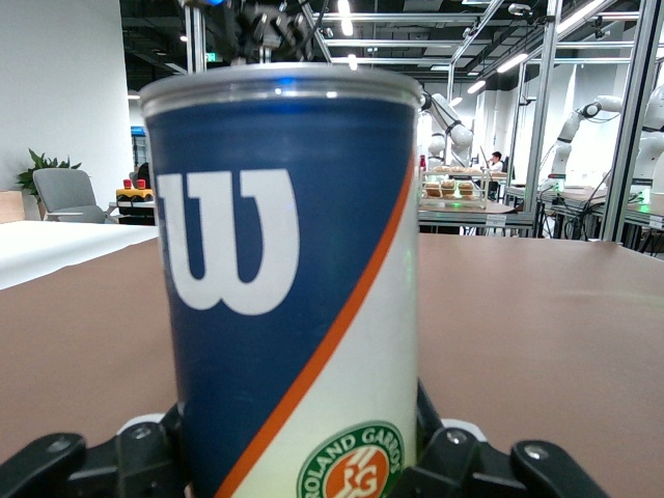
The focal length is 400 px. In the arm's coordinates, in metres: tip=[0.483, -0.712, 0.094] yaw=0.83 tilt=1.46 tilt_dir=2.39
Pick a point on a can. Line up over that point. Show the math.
Can: pixel (284, 166)
Going straight down, the gripper lands: below the picture
Offset right in the picture ≈ -0.002 m
Offset up in the picture ≈ -0.066 m, after correcting for the viewing angle (in raw pixels, the point is above the landing spot)
Picture right, in the arm's axes = (cos(yaw), sin(yaw)) = (cos(0.83), sin(0.83)) = (0.675, 0.738)
Picture up, in the arm's axes = (-sin(yaw), cos(yaw)) = (-0.738, 0.675)
Move = offset right · picture right + offset up · picture up = -0.002 · (0.675, 0.738) + (-0.066) · (-0.738, 0.675) = (0.047, -0.046) m
Goal = tip + move = (0.483, -0.712) + (0.047, -0.046) = (0.530, -0.758) m
Distance to move = √(0.047² + (-0.046)²) = 0.066 m
Lined up already (within 0.02 m)? 0.066 ≥ 0.02, so no
